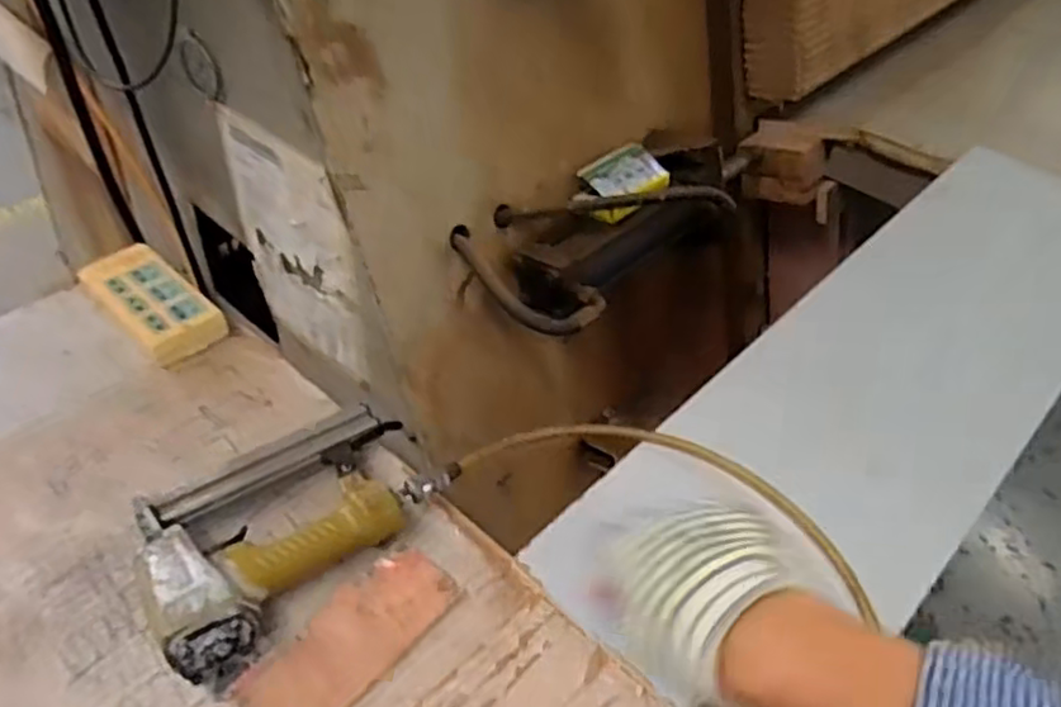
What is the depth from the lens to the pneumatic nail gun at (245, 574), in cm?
66.8
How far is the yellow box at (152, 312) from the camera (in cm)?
84.8
